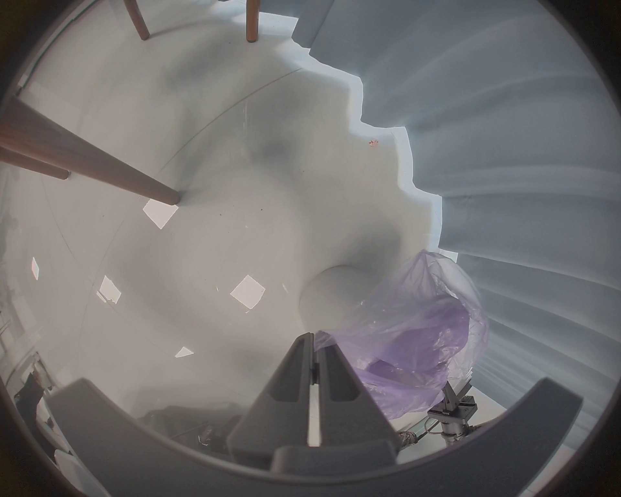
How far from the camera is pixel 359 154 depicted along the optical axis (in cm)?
33.9

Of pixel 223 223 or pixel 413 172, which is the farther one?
pixel 413 172

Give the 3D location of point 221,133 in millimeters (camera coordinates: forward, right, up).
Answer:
(254, -168, 219)

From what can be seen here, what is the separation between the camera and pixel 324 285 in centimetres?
34.2

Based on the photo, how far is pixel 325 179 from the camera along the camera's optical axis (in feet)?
1.08

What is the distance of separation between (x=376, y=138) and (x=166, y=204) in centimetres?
47.8

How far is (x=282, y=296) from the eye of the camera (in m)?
0.34

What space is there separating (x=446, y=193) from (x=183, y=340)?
74.9 cm

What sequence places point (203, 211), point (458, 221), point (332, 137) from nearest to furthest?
point (203, 211), point (332, 137), point (458, 221)

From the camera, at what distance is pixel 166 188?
7.99 inches

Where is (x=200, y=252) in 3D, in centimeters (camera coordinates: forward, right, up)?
(28.1, -20.9, -0.7)

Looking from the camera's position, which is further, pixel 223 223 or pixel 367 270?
pixel 367 270

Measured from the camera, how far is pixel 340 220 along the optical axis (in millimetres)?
354

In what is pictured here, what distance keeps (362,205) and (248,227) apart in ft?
0.82

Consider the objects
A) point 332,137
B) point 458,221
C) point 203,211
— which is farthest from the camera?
point 458,221

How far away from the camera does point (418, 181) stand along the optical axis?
1.166ft

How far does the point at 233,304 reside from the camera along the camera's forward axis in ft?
1.03

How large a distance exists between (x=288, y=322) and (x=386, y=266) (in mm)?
282

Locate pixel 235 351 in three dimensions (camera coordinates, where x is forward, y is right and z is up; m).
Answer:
(0.327, -0.174, -0.236)

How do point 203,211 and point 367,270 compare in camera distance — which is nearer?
point 203,211

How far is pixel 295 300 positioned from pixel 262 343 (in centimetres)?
13.1

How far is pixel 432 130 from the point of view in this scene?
0.908 feet

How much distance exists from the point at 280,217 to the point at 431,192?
411 millimetres
